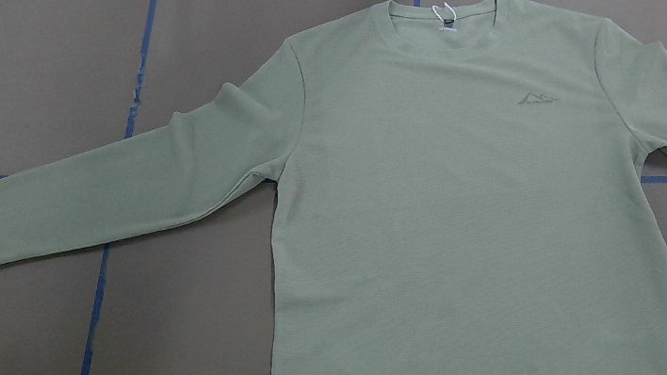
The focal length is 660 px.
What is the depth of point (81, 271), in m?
0.852
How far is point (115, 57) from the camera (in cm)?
97.2
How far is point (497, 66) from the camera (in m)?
0.969
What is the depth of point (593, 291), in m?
0.848
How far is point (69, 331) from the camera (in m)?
0.820
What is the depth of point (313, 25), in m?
0.987
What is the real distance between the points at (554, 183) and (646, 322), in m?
0.222
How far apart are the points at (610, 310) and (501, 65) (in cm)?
39.4
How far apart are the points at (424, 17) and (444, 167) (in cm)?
25.3
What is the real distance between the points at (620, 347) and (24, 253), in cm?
77.0
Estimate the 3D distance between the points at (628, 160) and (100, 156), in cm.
72.2
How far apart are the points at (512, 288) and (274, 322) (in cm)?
30.5
